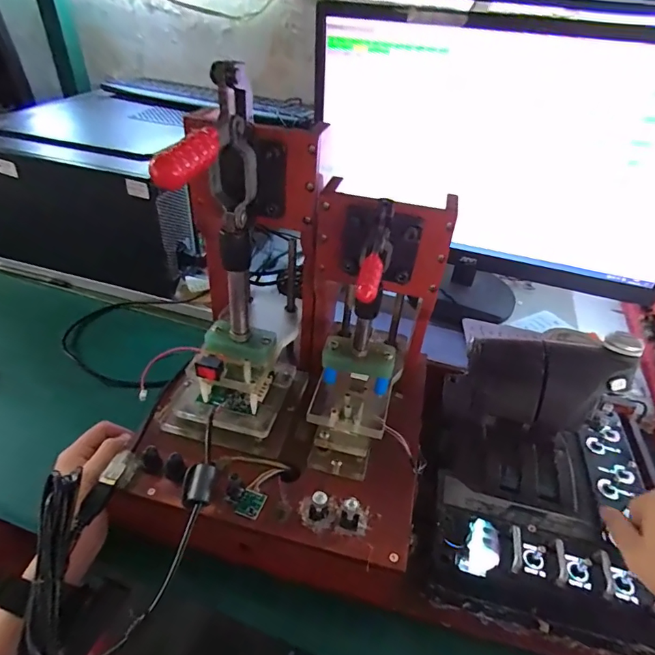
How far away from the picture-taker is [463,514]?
0.37 m

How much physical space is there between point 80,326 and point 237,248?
15.27 inches

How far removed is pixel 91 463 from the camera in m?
0.37

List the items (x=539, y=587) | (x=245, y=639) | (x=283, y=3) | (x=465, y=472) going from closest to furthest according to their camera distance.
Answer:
1. (x=539, y=587)
2. (x=465, y=472)
3. (x=245, y=639)
4. (x=283, y=3)

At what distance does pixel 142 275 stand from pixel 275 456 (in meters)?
0.75

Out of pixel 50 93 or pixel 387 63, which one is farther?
pixel 50 93

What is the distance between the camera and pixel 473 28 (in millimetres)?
496

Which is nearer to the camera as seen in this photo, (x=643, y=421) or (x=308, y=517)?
(x=308, y=517)

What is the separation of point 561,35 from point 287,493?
0.56m

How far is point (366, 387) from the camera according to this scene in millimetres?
397

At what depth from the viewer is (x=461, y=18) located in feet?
1.61

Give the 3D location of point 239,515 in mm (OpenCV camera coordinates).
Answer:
(-69, 147, 344)

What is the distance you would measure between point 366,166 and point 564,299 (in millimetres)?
387

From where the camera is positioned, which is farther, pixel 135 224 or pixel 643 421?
pixel 135 224

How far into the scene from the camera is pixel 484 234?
63.3cm

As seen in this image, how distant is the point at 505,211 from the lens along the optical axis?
2.026ft

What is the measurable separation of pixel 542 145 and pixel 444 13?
0.20 metres

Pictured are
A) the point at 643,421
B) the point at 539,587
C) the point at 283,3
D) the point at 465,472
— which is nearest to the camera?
the point at 539,587

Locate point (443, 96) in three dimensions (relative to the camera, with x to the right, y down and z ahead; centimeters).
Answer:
(14.6, -29.0, 55.3)

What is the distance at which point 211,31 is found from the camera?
807mm

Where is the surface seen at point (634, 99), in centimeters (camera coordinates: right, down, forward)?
(34.6, -25.7, 49.6)

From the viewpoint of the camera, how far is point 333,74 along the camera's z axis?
1.849 ft

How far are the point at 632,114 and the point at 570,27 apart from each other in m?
0.12
